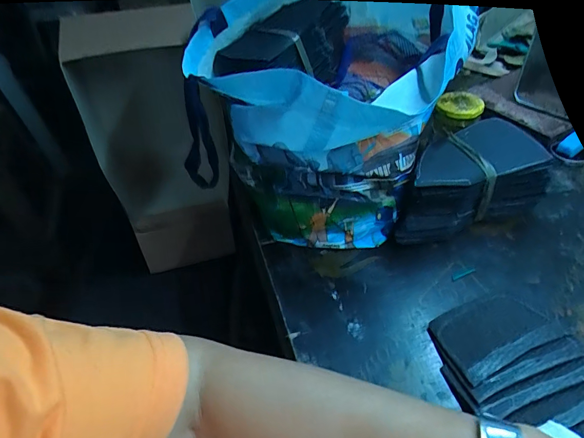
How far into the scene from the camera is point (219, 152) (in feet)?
2.175

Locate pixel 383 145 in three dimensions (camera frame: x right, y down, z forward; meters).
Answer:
(0.094, -0.076, 0.412)

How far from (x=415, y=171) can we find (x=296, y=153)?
129 millimetres

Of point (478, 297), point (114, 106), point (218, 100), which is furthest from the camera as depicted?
point (114, 106)

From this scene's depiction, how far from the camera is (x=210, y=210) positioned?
0.698 metres

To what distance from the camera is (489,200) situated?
450 millimetres

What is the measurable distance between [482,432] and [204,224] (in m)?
0.555

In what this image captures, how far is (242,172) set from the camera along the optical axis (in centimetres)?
48.0

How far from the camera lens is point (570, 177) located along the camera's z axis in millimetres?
534

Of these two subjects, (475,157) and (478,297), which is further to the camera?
(475,157)

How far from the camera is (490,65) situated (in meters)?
0.762

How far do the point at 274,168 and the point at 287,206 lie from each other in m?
0.048

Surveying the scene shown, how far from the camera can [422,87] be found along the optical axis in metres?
0.414

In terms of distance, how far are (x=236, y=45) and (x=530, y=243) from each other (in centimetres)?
41.8

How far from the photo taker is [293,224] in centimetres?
46.5

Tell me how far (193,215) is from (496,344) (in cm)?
52.0

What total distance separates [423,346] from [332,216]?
162 millimetres

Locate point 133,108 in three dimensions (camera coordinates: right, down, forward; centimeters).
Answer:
(-23.4, -16.2, 58.8)

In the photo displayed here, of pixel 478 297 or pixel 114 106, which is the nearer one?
pixel 478 297

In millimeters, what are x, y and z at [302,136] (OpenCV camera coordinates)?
(9, -76, 367)

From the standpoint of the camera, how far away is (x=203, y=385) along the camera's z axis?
0.242 metres

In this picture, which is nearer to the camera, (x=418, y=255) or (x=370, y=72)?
(x=418, y=255)

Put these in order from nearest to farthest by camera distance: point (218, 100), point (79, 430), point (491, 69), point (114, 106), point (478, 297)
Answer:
point (79, 430), point (478, 297), point (218, 100), point (114, 106), point (491, 69)
